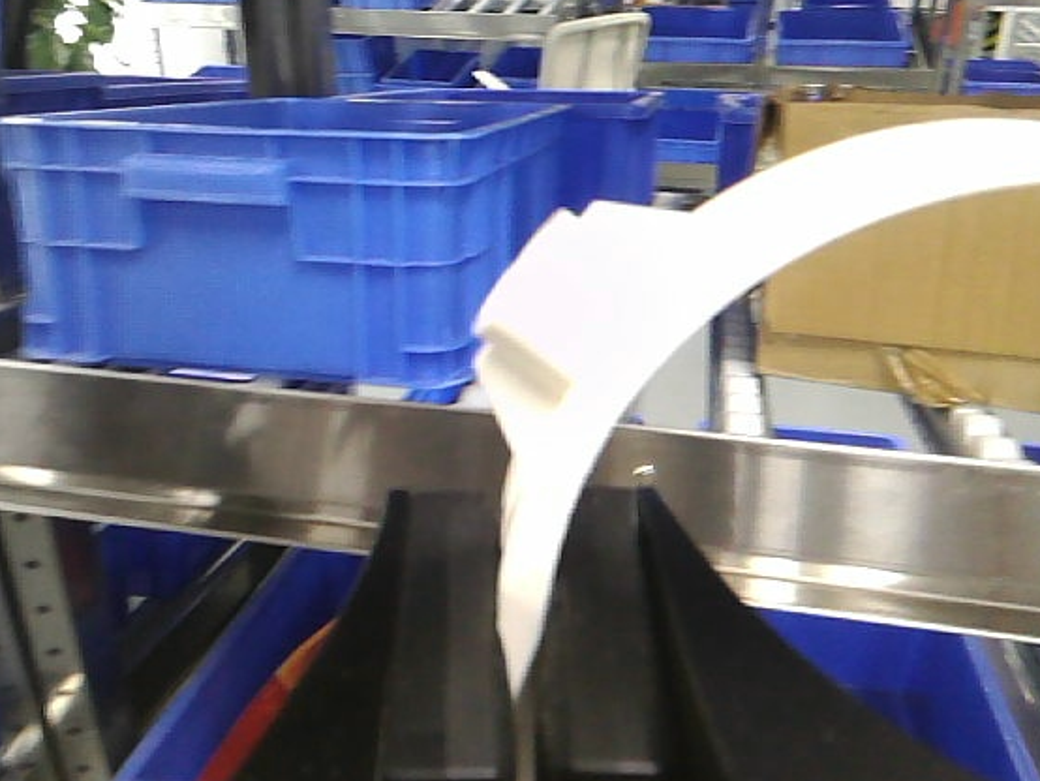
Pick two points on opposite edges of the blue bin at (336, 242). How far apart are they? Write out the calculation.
Physical size: about 33.3 cm
Edges: (20, 235), (510, 247)
Apparent size = sqrt((510 - 20)^2 + (247 - 235)^2) = 490 px
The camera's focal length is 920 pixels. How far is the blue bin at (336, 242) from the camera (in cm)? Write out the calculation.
Depth = focal length * physical size / apparent size = 920 * 33.3 / 490 = 62.5 cm
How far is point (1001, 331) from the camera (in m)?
0.60
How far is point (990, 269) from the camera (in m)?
0.61
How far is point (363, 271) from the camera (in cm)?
58.3
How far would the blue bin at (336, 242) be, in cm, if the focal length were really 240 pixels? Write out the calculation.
Depth = focal length * physical size / apparent size = 240 * 33.3 / 490 = 16.3 cm
